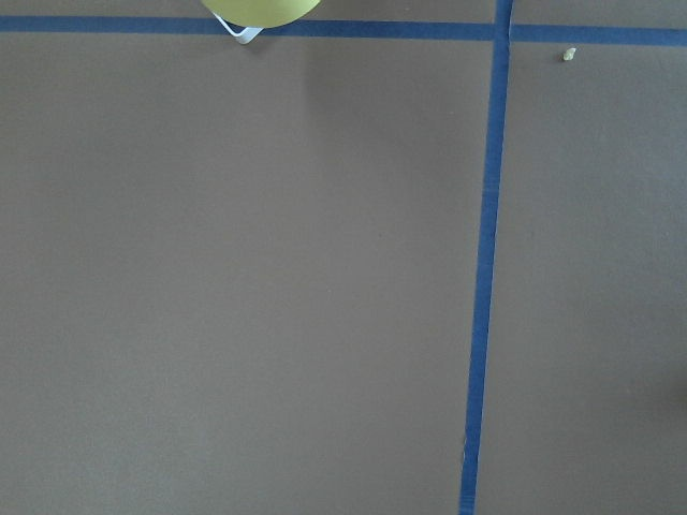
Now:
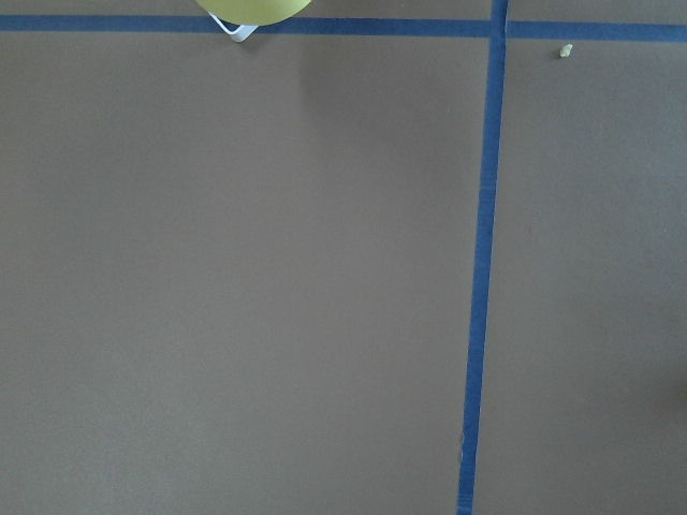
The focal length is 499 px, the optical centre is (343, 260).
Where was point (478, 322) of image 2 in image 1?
[480, 323]
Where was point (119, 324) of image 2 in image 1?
[122, 324]
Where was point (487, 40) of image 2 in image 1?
[491, 43]
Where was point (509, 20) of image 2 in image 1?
[513, 24]
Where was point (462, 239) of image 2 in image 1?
[465, 241]
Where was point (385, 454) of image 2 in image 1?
[388, 455]
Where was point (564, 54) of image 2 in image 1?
[567, 57]
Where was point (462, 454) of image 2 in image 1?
[464, 455]
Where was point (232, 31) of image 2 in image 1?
[237, 33]
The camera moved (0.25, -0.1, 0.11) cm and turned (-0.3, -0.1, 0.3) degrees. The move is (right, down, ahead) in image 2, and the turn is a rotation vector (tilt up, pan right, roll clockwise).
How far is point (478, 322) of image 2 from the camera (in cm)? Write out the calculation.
In image 1: (480, 323)
Lens distortion: small
Without the rotation = (480, 323) rotated by (0.3, 0.1, -0.3) degrees = (481, 320)
Shift in x = 481 − 478 = 3 px, too small to triangulate
Depth ≈ 31.1 cm
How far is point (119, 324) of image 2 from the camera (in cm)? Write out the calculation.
In image 1: (122, 324)
Lens distortion: small
Without the rotation = (122, 324) rotated by (0.3, 0.1, -0.3) degrees = (124, 322)
Shift in x = 124 − 119 = 5 px, too small to triangulate
Depth ≈ 32.8 cm
